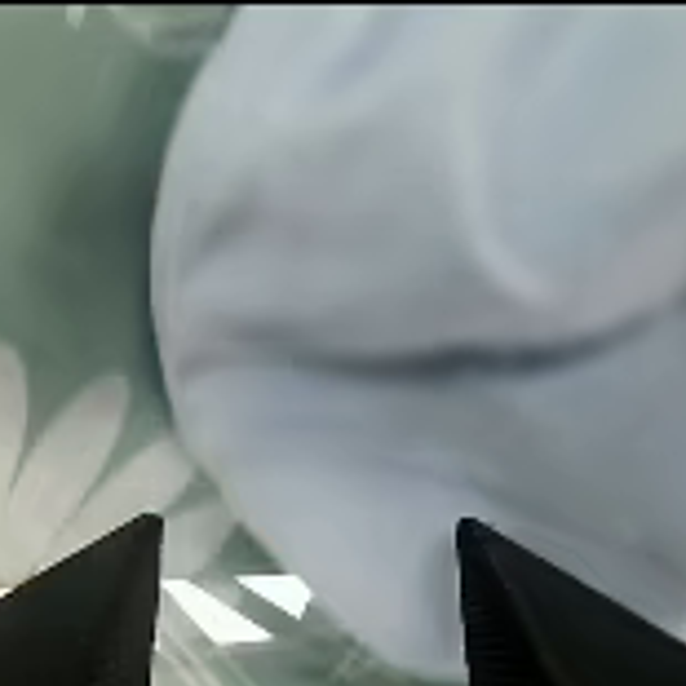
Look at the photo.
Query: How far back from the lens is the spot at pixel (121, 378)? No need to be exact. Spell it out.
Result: One hundred eighty-seven millimetres.
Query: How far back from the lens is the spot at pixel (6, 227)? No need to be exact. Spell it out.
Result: One hundred sixty-six millimetres.
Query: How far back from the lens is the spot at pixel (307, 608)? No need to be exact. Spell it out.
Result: Two hundred thirty-three millimetres.
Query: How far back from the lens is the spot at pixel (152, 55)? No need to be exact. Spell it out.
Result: One hundred seventy-three millimetres.
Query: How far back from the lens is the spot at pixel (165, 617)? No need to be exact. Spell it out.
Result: Two hundred eight millimetres.
